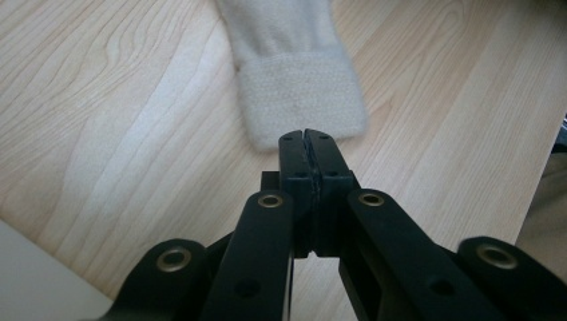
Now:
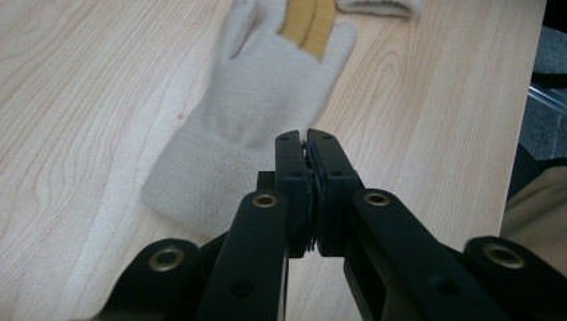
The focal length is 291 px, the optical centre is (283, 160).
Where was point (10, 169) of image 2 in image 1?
[85, 24]
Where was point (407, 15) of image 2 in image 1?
out of view
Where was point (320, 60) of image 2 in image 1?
out of view
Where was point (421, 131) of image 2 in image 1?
[475, 78]
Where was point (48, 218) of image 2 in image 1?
[115, 76]
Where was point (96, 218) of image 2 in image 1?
[159, 86]
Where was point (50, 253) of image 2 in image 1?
[112, 106]
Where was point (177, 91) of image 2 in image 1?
out of view
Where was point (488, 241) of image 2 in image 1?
on the gripper
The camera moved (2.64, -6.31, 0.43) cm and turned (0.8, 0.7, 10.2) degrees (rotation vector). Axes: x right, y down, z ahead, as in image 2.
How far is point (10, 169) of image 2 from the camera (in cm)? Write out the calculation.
Match in image 1: (85, 24)
Lens distortion: small
Corrected for the turn = (85, 24) rotated by (-0.8, -0.7, -10.2) degrees = (60, 65)
Parallax in y = 65 − 169 = -104 px
Pixels from centre = 65 − 160 = -95 px
Depth = (focal length × move down − pixels from centre × move ahead) ÷ parallax = (291 × (-6.31) − (-95) × 0.43) ÷ (-104) = (-1836.21 − (-40.85)) ÷ (-104) = -1795.36 ÷ (-104) = 17.3 cm
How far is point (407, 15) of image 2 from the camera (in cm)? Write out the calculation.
Match in image 1: out of view, so can't triangulate
Estimated depth ≈ 24.8 cm
